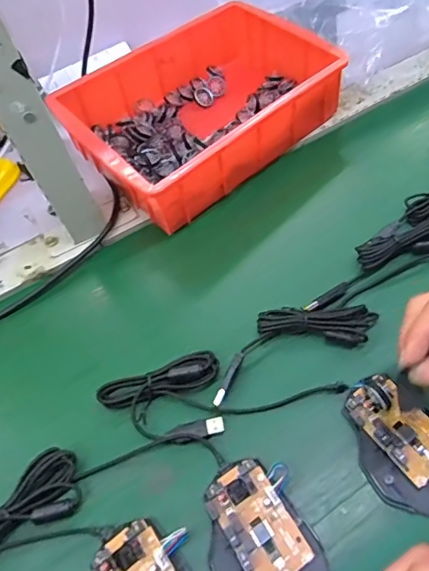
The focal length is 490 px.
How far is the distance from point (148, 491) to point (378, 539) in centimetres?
17.0

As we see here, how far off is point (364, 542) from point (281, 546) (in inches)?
2.31

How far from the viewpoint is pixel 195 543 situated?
0.369 meters

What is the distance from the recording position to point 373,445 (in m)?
0.381

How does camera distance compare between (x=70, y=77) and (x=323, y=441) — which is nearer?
(x=323, y=441)

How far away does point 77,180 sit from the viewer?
1.526 feet

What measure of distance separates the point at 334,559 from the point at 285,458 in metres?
0.073

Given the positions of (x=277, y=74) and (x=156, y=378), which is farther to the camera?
(x=277, y=74)

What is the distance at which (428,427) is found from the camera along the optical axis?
1.233ft

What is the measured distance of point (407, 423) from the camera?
1.247 feet

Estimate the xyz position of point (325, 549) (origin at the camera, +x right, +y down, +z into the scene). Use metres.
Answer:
(0.079, 0.183, 0.356)

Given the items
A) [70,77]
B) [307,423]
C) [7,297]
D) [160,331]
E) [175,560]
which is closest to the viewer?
[175,560]

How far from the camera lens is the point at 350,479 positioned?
37.6 cm

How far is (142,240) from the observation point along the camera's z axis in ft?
1.806

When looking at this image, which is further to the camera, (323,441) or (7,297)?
(7,297)

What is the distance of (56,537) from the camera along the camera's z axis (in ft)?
1.256

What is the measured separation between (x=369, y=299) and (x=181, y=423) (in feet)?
0.671

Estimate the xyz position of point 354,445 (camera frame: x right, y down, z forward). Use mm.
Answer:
(109, 124, 386)

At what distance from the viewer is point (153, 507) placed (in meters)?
0.387

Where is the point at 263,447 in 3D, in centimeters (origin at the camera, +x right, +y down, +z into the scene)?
(3.9, 12.6, 39.8)

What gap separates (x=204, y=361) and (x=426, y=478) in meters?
0.192

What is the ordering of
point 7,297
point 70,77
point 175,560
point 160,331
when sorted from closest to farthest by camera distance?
point 175,560 < point 7,297 < point 160,331 < point 70,77

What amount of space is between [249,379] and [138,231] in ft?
0.709
